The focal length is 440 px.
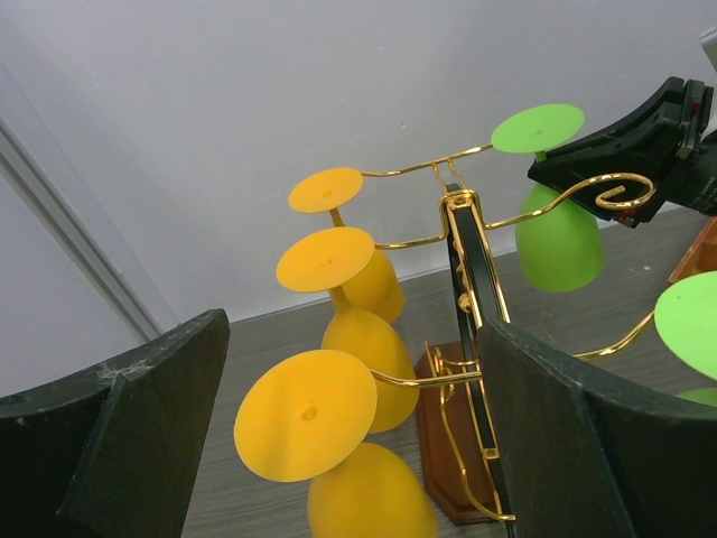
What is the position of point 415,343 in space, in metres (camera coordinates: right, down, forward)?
(0.076, 0.097, 0.593)

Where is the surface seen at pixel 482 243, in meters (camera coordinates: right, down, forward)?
(0.074, -0.017, 0.264)

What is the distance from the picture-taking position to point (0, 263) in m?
0.512

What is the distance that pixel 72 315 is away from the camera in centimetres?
59.5

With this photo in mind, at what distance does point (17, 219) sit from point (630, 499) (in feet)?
2.241

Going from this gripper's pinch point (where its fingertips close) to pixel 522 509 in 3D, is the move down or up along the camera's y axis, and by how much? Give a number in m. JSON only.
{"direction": "down", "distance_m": 0.043}

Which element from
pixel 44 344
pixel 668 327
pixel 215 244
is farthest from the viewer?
pixel 215 244

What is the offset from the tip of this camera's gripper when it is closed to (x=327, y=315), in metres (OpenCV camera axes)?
(-0.046, 0.051, 0.536)

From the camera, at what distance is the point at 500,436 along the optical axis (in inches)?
4.96

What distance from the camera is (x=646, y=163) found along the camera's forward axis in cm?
32.0

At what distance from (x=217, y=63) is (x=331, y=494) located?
0.489m

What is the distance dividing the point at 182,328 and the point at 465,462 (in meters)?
0.386

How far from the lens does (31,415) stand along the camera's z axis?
6.1 centimetres

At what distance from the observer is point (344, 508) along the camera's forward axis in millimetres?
240

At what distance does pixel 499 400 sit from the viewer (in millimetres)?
127

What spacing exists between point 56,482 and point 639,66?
708 mm

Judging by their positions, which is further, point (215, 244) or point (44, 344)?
point (215, 244)

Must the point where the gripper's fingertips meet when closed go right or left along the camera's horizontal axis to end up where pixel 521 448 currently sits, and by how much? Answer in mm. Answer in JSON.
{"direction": "right", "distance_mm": 43}

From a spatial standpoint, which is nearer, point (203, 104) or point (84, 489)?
point (84, 489)

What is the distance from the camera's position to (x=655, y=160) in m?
0.314

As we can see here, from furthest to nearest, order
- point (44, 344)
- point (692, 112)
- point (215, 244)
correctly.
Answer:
1. point (215, 244)
2. point (44, 344)
3. point (692, 112)

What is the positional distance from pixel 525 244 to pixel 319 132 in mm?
305

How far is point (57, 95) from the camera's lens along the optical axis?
1.717 ft

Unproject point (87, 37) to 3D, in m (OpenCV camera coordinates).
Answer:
(-0.307, -0.265, 0.492)

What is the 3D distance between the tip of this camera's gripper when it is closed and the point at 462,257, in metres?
0.134

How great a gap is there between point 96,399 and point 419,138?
1.879ft

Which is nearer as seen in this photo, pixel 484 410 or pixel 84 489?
pixel 84 489
